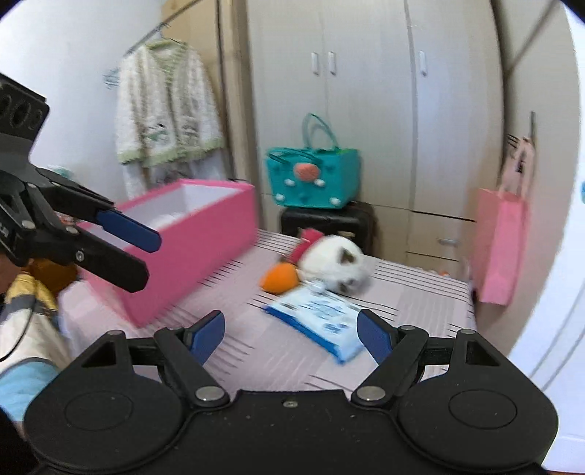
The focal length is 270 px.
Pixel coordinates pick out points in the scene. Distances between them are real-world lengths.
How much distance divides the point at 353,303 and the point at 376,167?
2.705 feet

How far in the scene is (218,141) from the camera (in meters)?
1.281

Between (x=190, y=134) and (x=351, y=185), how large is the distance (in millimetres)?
846

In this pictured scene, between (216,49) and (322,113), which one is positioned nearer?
(322,113)

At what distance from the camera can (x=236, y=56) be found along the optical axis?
111.7 cm

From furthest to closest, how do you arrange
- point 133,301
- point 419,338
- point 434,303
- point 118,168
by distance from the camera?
point 118,168, point 434,303, point 133,301, point 419,338

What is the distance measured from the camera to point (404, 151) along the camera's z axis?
0.926 metres

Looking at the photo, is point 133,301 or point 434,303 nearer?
point 133,301

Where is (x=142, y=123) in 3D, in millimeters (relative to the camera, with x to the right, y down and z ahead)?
(-679, -604, 1012)

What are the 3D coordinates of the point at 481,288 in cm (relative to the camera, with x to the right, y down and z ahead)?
(49.1, 8.9, 56.7)

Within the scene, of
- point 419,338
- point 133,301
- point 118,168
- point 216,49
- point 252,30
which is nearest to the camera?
point 419,338

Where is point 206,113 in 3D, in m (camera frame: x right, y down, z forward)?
(-0.423, -0.716, 1.207)

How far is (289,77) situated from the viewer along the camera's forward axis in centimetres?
98.0

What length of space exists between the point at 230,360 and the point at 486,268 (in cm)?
64.5

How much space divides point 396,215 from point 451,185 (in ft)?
0.880

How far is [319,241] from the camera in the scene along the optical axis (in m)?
0.406

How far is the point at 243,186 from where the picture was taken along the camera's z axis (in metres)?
0.475

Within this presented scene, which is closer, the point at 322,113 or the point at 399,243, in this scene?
the point at 322,113

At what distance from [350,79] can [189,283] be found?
959 millimetres

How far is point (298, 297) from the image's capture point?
0.335 metres

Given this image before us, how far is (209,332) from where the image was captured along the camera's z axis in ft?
0.365

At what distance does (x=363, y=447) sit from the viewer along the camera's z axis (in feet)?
0.128

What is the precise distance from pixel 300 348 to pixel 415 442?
0.256 m
